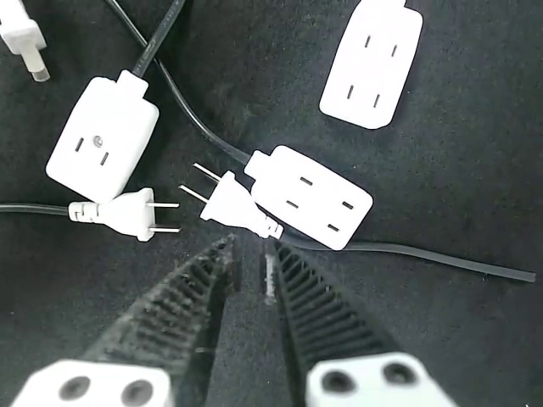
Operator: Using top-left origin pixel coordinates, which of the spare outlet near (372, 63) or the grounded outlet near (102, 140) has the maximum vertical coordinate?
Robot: The grounded outlet.
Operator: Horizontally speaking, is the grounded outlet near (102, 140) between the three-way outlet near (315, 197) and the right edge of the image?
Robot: No.
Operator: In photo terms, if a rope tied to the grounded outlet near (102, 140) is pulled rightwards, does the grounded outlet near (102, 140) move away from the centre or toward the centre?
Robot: Toward the centre.
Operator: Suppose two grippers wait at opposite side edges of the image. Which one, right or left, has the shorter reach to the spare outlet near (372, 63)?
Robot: Right.
